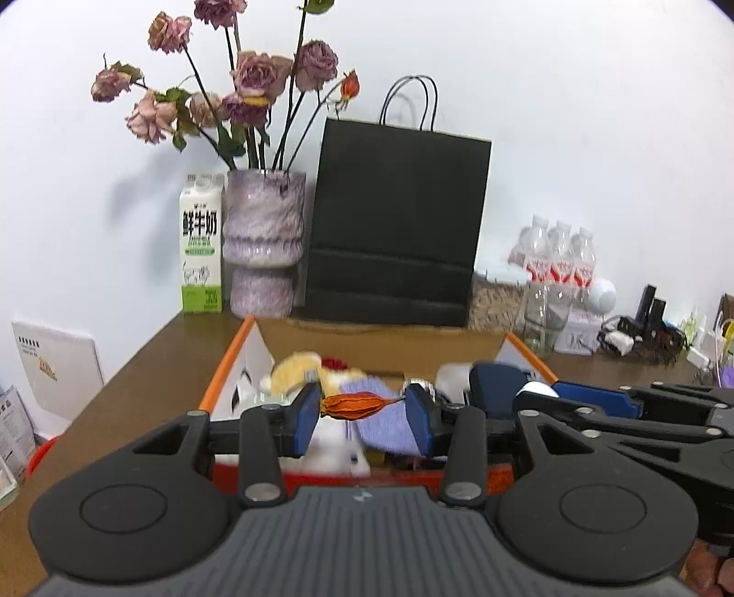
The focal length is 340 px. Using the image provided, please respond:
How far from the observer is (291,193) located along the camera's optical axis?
49.2 centimetres

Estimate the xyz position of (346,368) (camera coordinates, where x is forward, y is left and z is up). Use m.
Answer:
(0.392, 0.021, -0.070)

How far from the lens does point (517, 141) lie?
0.560m

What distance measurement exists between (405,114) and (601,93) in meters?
0.467

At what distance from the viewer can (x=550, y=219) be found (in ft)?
2.017

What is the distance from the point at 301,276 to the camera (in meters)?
0.579

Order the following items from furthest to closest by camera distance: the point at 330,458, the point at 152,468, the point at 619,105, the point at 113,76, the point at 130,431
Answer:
the point at 619,105, the point at 113,76, the point at 130,431, the point at 330,458, the point at 152,468

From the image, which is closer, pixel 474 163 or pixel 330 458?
pixel 330 458

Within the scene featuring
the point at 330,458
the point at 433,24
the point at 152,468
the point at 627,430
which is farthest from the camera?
the point at 433,24

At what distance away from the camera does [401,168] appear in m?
0.480

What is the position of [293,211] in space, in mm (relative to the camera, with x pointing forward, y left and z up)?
(507, 110, 148)

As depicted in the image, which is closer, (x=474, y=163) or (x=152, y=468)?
(x=152, y=468)

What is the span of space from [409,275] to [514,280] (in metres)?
0.180

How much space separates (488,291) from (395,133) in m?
0.295

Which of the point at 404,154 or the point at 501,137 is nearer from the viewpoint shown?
the point at 404,154

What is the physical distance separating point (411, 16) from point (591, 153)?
46.4 centimetres

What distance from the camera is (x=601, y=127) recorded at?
1.765ft

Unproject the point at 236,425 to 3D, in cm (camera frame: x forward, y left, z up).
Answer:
(9.5, 3.9, -3.6)

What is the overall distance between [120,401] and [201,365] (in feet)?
0.410

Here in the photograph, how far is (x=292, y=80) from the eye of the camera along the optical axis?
37.2 cm

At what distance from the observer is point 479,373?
31.6cm

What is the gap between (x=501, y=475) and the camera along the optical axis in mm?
203

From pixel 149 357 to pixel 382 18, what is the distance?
27.36 inches
